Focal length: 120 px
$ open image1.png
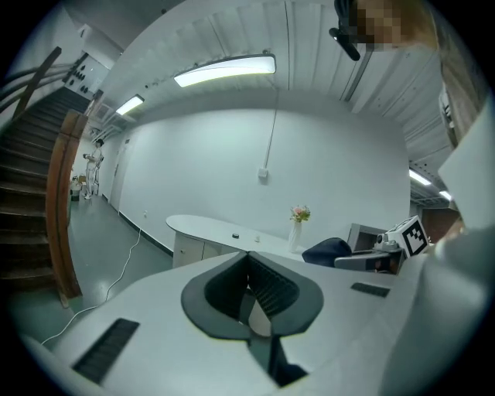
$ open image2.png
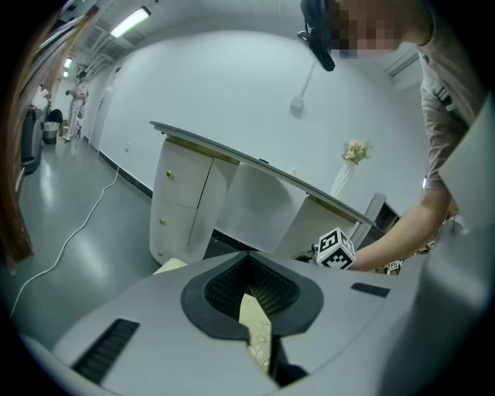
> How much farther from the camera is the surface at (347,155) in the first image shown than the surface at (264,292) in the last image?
94.3 cm
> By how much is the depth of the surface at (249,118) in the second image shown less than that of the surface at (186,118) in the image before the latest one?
78.7 cm
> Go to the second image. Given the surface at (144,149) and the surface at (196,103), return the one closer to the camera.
the surface at (196,103)
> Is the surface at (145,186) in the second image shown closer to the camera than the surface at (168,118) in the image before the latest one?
yes
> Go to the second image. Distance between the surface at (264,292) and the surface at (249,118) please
approximately 100.7 cm
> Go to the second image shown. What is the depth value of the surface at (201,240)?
approximately 60.4 cm
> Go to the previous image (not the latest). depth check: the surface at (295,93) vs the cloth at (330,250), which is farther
the surface at (295,93)
